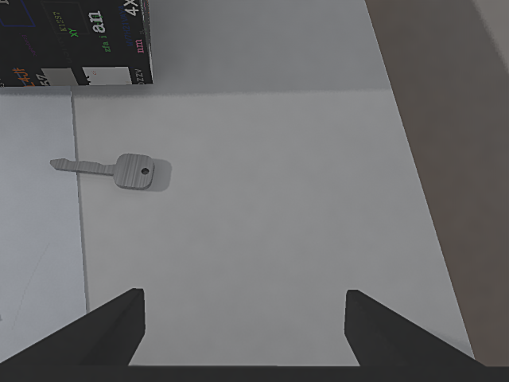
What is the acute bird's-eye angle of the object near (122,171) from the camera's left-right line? 3°
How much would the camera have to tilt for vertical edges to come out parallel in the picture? 65°
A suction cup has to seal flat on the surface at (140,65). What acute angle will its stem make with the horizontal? 0°
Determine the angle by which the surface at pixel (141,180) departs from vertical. 90°
